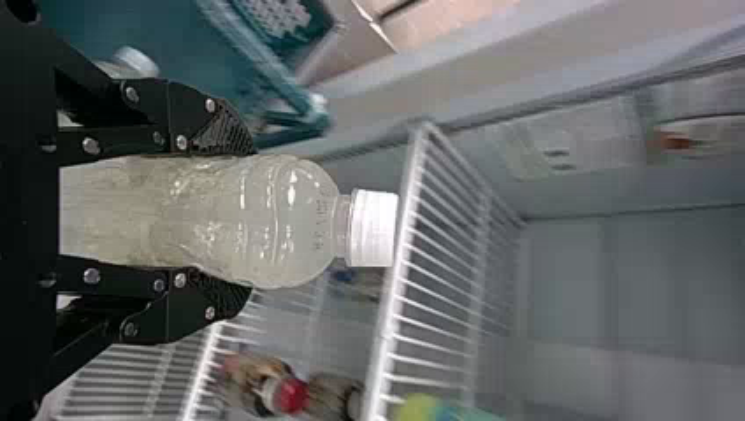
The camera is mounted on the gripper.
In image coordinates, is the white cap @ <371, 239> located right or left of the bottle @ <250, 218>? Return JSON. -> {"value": "right"}
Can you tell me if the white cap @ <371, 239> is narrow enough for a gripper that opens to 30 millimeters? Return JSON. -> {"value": true}
